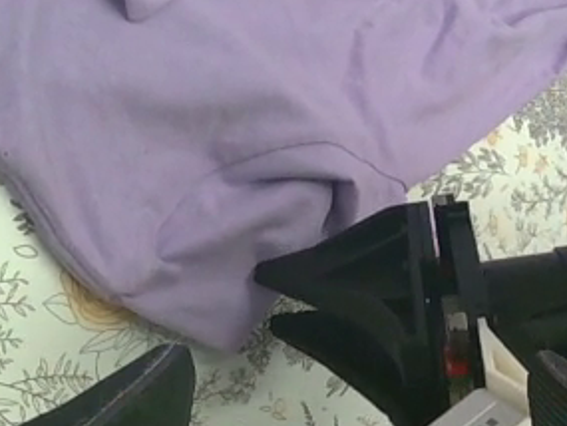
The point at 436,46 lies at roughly 490 mm from the camera.
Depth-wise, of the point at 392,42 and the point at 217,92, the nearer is the point at 217,92.
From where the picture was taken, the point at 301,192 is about 367 mm away.
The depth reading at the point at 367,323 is 300 mm.
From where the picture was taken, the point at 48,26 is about 309 mm away.
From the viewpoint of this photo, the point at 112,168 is 324 mm away.
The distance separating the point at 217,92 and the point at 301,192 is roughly 59 mm.
